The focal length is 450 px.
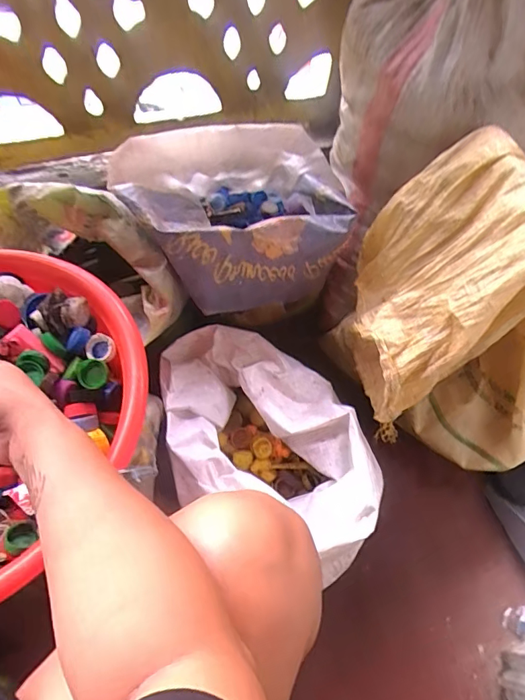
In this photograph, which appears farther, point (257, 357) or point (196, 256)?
point (257, 357)

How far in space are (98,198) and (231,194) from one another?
28.2 centimetres

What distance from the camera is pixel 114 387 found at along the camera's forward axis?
1.558ft

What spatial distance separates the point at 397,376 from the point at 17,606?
0.445m

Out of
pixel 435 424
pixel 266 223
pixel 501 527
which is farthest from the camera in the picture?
pixel 501 527

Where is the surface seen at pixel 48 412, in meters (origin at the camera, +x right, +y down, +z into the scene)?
(-0.155, 0.045, 0.325)

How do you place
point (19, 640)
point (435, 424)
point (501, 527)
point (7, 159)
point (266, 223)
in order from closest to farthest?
point (19, 640) < point (266, 223) < point (435, 424) < point (501, 527) < point (7, 159)

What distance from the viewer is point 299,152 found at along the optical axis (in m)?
0.709

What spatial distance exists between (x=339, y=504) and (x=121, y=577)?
1.210 ft

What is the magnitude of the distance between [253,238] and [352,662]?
0.617 meters

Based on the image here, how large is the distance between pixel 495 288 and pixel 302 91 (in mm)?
605

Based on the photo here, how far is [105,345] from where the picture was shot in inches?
19.16

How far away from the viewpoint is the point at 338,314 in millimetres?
889

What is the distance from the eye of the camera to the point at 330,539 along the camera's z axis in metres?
0.524

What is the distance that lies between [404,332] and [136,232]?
39.3cm

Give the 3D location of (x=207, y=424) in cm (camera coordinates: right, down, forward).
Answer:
(-7.9, 10.6, 64.0)

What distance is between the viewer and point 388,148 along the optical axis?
0.656 meters

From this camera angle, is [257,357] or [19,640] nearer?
[19,640]

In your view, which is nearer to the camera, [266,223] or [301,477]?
[266,223]

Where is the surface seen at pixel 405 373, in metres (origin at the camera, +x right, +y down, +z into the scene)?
(0.172, 0.029, 0.538)

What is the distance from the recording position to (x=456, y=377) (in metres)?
0.675

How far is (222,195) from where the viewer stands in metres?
0.858

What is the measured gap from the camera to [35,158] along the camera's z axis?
34.08 inches
